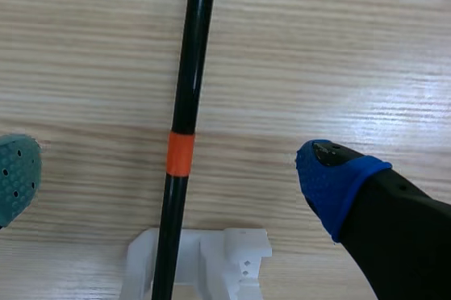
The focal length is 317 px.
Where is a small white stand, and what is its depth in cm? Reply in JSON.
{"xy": [240, 268], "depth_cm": 18.6}
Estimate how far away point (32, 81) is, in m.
0.168
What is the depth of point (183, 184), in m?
0.162
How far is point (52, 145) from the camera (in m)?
0.182
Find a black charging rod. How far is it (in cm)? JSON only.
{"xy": [186, 92], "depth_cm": 15.1}
